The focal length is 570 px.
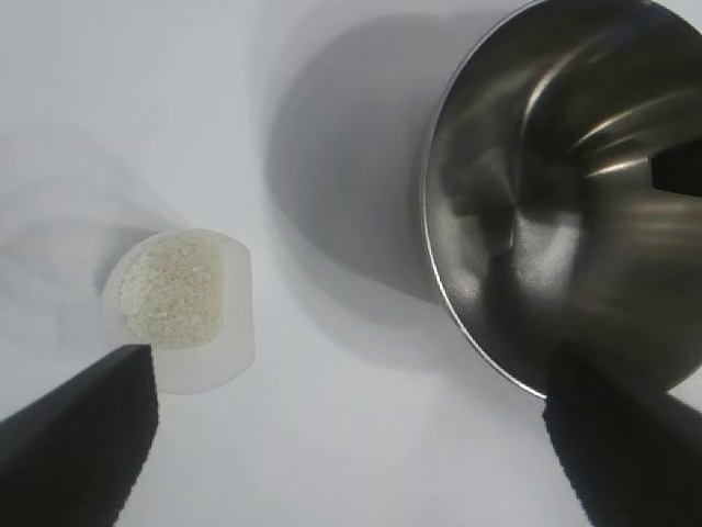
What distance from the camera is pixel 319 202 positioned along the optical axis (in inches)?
13.59

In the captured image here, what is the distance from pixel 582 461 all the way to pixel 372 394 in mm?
259

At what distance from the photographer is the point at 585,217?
1.232 feet

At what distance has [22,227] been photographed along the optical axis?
290 millimetres

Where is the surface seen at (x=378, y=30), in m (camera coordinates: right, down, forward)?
(0.013, -0.137, 0.357)

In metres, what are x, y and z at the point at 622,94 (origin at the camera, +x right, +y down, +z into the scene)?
(0.157, -0.091, 0.339)

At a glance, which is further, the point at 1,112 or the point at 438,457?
the point at 438,457

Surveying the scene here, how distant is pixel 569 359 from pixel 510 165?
264 mm

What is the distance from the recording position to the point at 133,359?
111 mm

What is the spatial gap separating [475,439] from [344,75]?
25.5 cm

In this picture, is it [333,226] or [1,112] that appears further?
[333,226]

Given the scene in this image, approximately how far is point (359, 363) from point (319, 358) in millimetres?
26

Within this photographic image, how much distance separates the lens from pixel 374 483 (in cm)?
36.2

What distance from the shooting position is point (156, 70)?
312 mm

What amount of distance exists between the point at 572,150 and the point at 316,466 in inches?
10.03

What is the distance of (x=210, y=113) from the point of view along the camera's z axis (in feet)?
1.056

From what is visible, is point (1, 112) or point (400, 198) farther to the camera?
point (400, 198)

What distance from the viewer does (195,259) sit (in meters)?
0.317

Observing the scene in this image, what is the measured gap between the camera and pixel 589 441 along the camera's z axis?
106mm

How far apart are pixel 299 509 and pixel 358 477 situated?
40 millimetres

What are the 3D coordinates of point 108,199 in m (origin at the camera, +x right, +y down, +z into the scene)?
(-0.133, -0.027, 0.304)
